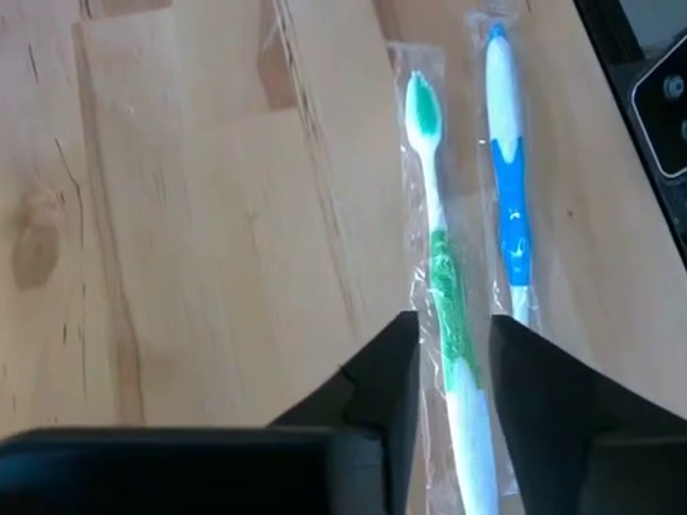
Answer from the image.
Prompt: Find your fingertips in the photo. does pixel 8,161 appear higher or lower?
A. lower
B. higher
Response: B. higher

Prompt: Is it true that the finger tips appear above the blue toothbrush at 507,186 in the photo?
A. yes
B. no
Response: B. no

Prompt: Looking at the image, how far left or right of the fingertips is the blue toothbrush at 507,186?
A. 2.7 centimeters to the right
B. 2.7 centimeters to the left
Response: A. 2.7 centimeters to the right

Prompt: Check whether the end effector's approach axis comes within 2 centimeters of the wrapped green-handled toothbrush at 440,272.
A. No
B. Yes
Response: B. Yes

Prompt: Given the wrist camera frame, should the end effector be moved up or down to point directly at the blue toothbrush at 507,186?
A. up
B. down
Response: A. up

